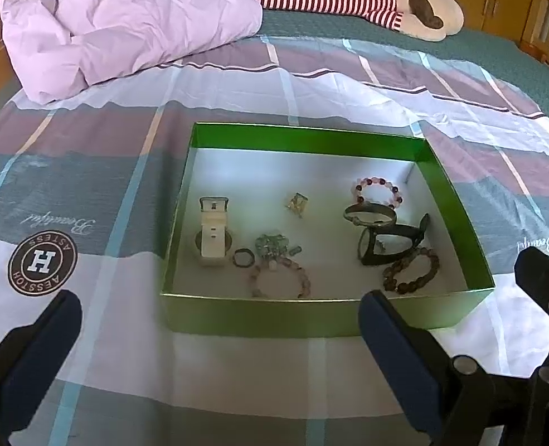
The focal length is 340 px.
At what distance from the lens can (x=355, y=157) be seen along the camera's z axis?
1.277 ft

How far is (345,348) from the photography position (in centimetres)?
28.1

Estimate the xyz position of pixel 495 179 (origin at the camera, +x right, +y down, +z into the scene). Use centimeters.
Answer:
(33.0, -5.5, 42.8)

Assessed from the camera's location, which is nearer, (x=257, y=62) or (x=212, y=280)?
(x=212, y=280)

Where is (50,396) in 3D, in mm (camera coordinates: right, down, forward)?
(-174, 149, 210)

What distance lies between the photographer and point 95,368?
23.6cm

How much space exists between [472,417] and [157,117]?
49.7 centimetres

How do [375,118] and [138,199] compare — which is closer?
[138,199]

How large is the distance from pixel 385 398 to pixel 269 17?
927mm

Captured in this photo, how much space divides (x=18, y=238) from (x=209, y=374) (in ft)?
0.826

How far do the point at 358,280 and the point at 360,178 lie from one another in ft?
0.466

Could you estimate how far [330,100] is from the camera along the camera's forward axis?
0.544 meters

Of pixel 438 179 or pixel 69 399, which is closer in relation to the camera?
pixel 69 399

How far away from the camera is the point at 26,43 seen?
407mm

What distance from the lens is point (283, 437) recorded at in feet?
0.743

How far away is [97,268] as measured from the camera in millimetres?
296

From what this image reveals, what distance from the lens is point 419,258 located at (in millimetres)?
350

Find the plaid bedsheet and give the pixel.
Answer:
(63,198)
